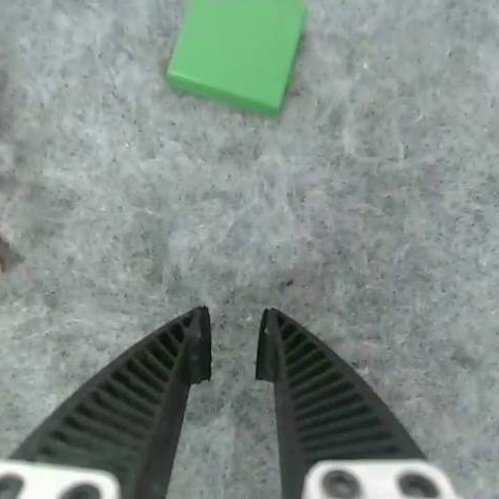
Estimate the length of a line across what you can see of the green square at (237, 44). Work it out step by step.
Real size ≈ 3.6 cm
Opposite edges: (179, 28), (293, 60)
Size in pixels = √((293 − 179)² + (60 − 28)²) = 118 px
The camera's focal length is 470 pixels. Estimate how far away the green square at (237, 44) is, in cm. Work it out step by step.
Distance from the camera = focal length × real size ÷ size in pixels = 470 × 3.6 ÷ 118 = 14.3 cm
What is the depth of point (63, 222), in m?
0.14
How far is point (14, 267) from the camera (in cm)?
13.7
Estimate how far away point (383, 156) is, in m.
0.16
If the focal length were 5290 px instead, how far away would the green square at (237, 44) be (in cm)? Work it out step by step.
Distance from the camera = focal length × real size ÷ size in pixels = 5290 × 3.6 ÷ 118 = 161.4 cm
